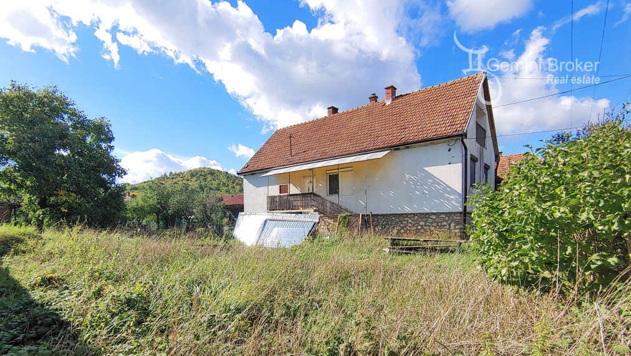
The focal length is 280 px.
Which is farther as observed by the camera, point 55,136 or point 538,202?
point 55,136

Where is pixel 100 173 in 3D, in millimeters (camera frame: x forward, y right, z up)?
(16250, -12533, 236)

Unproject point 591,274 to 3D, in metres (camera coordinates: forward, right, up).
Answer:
(2.94, 2.91, -1.02)

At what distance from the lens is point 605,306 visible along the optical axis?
8.53 feet

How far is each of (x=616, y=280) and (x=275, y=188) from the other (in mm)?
17880

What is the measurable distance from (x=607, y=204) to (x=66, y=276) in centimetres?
732

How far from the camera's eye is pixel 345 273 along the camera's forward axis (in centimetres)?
496

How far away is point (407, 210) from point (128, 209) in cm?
2141

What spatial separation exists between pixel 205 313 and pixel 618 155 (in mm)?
4638

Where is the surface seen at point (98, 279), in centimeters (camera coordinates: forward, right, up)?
(437, -340, -159)

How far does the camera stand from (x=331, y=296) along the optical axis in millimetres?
3938

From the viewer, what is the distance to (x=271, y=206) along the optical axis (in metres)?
17.6

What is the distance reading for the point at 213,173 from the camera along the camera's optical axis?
53.6 m

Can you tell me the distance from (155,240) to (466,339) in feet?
23.5

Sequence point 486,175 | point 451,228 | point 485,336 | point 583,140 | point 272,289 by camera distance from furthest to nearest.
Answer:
1. point 486,175
2. point 451,228
3. point 272,289
4. point 583,140
5. point 485,336

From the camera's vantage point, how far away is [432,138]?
511 inches

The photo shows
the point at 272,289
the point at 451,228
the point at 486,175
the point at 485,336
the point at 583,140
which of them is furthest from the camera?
the point at 486,175

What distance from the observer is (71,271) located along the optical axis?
188 inches

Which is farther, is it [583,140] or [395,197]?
[395,197]

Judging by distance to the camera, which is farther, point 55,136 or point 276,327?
point 55,136

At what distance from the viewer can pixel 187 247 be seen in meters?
6.39

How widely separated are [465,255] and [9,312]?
793 cm

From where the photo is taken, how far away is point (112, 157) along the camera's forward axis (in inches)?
670
